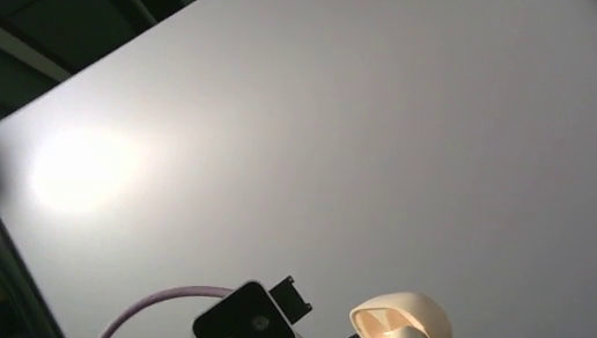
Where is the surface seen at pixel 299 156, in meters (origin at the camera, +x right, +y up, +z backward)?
(0.002, 0.019, -0.771)

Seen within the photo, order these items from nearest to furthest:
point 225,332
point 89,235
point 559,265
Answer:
point 225,332, point 559,265, point 89,235

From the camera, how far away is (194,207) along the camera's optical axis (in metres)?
0.770

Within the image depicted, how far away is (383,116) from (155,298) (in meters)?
0.486

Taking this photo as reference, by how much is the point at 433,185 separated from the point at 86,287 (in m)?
0.532

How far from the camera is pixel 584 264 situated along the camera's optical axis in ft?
2.344

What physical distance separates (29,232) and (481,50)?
2.464 ft

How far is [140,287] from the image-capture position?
2.481ft

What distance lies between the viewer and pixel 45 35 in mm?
3225

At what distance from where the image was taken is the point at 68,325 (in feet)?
2.476

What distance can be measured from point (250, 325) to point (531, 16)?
73.9 centimetres

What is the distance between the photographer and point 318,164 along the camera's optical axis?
76.7cm

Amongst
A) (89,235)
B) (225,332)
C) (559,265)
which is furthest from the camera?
(89,235)

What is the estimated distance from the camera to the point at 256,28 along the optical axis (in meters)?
0.811

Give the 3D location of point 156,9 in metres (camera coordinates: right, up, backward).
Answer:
(-0.964, 1.091, -3.443)

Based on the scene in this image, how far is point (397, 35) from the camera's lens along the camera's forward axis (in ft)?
2.604

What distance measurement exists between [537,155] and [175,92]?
573 millimetres

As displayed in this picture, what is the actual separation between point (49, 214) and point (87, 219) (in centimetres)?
5.9

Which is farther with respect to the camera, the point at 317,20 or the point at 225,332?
the point at 317,20

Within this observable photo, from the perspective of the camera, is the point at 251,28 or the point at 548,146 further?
the point at 251,28

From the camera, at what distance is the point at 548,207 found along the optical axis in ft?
2.401

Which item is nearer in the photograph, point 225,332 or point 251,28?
point 225,332

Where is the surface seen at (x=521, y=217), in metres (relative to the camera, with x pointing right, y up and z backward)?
(0.334, -0.072, -0.733)
